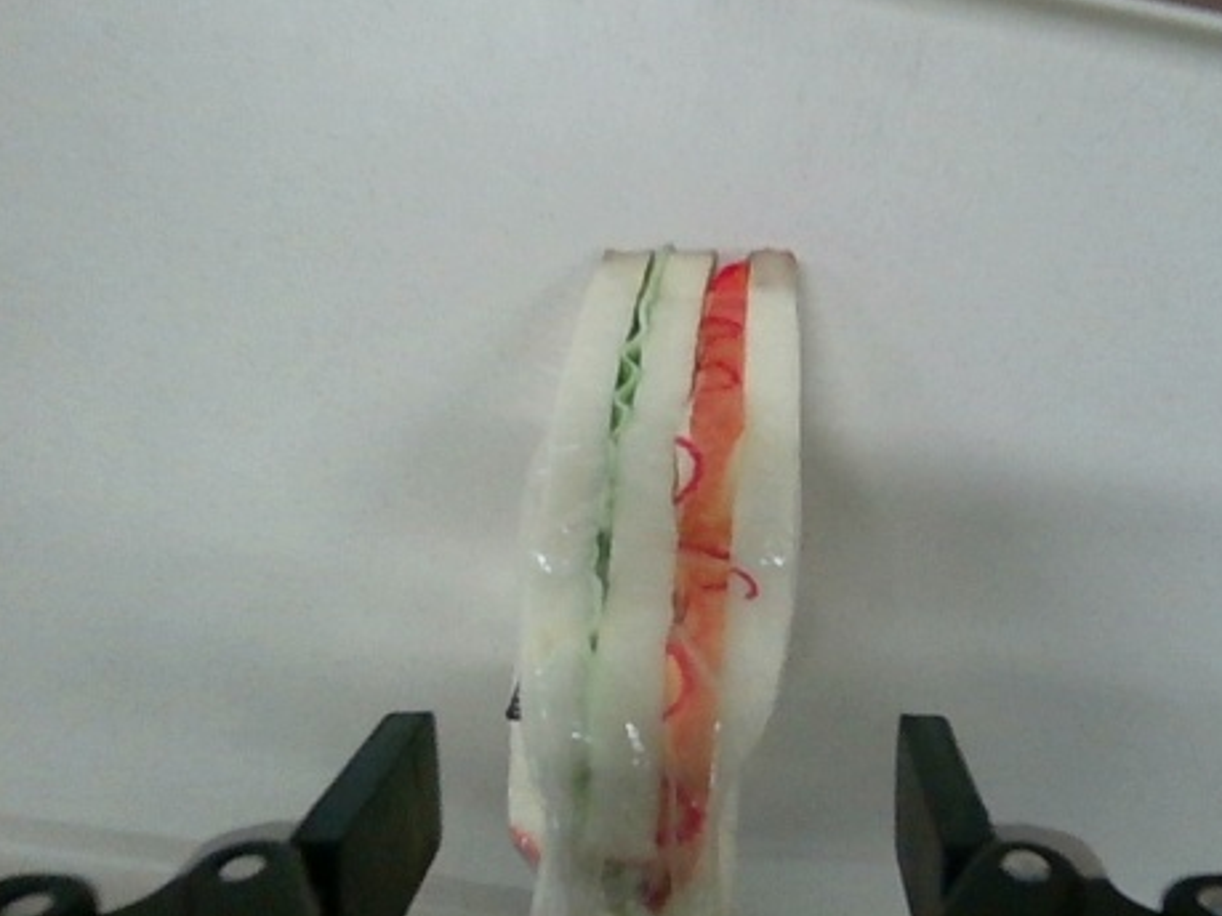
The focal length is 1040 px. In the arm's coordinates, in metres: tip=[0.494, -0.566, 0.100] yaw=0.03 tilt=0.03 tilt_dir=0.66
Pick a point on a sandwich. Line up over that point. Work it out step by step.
Sandwich: at (664, 595)
Going straight down, the gripper lands at: (676, 719)
Error right in the picture ≈ -0.002 m
Error up in the picture ≈ 0.019 m
Picture right, in the arm's axes = (cos(yaw), sin(yaw)) = (cos(0.03), sin(0.03)) = (1.000, 0.030)
Picture up, in the arm's axes = (-sin(yaw), cos(yaw)) = (-0.030, 1.000)
Move = error right × picture right + error up × picture up = -0.002 × (1.000, 0.030) + 0.019 × (-0.030, 1.000) = (-0.003, 0.019) m
Target = tip + move = (0.494, -0.566) + (-0.003, 0.019) = (0.491, -0.547) m
Length of the move = √((-0.003)² + 0.019²) = 0.019 m
Lined up before moving (within 0.02 m)? 0.019 < 0.02, so yes
